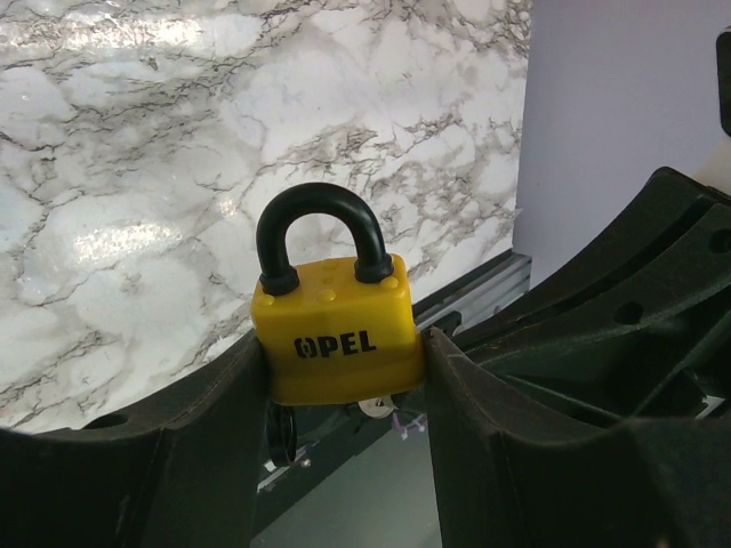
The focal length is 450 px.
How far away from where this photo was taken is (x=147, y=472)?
64mm

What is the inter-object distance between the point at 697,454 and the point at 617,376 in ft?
0.486

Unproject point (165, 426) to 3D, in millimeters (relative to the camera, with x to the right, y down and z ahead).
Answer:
(-32, 23, 71)

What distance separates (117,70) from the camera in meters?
0.260

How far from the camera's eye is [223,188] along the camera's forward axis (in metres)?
0.329

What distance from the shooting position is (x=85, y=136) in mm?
258

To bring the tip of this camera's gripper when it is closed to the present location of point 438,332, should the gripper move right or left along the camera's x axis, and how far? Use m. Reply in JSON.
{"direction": "right", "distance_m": 0.027}

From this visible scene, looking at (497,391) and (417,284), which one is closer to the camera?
(497,391)

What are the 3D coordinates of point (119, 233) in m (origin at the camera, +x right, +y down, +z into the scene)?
(-0.160, -0.030, 0.286)

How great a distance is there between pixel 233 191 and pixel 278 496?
0.317 metres

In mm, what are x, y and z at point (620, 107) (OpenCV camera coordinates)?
(323, -220, 567)

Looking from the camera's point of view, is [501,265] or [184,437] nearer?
[184,437]

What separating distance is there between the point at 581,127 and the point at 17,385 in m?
0.666

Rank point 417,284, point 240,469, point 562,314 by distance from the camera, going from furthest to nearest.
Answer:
point 417,284 > point 562,314 > point 240,469

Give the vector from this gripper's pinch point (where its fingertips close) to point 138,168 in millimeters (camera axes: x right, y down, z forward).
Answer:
(-140, -90, 134)

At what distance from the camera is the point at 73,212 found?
264mm

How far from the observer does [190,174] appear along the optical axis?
12.14 inches

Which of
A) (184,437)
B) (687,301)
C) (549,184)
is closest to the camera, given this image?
(184,437)

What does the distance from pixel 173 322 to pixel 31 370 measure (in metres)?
0.088

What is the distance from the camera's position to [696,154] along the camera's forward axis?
53.1 centimetres

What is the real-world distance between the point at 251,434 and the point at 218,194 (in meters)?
0.247

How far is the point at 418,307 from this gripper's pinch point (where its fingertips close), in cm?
41.7

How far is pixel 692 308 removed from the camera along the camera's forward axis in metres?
0.143

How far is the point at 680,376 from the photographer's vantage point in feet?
0.482

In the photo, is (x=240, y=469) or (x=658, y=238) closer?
(x=240, y=469)

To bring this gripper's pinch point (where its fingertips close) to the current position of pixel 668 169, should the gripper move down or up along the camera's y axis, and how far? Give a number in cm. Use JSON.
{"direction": "up", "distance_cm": 5.9}

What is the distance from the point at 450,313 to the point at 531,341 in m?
0.470
